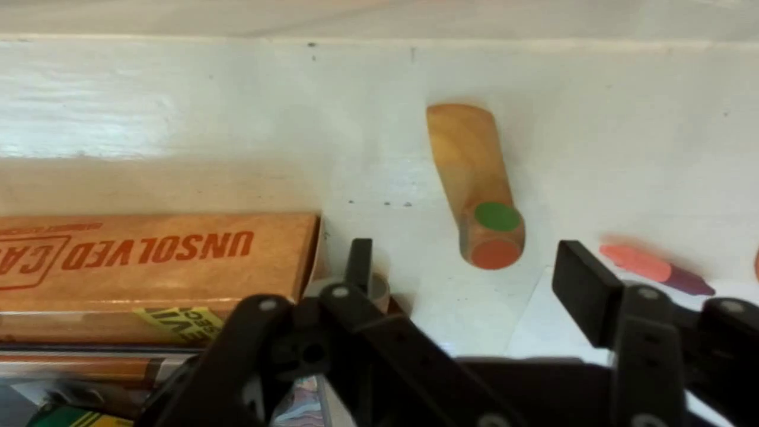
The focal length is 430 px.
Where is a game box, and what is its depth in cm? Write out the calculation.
Position in the image: (261, 248)
Edge pixels: (159, 214), (161, 345)
Size in the image = √((161 - 159)² + (345 - 214)²) = 131 px
Actual size ≈ 5.7 cm
Depth = focal length × actual size / size in the image = 430 × 5.7 / 131 = 18.7 cm
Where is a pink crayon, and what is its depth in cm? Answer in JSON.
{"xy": [651, 266], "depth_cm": 20.6}
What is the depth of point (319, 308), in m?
0.12
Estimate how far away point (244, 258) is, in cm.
17.4
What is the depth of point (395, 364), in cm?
8.6
